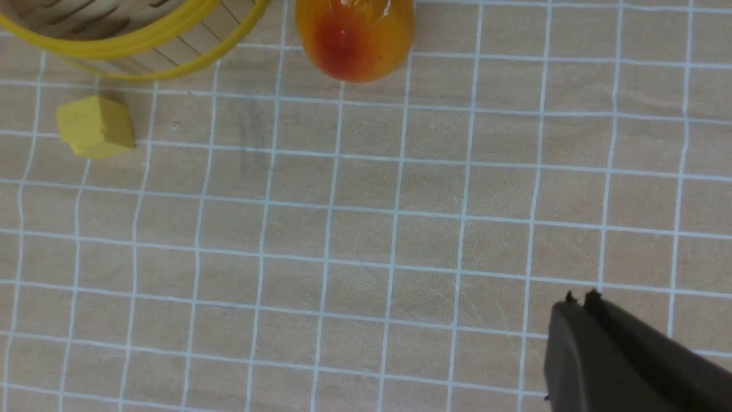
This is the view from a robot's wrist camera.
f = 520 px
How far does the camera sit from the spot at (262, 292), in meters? ~0.388m
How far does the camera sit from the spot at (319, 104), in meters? ~0.391m
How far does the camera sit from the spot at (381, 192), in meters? ~0.381m
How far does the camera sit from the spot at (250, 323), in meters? ~0.388m
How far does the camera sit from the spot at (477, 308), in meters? ~0.370m
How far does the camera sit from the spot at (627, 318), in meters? ~0.099m
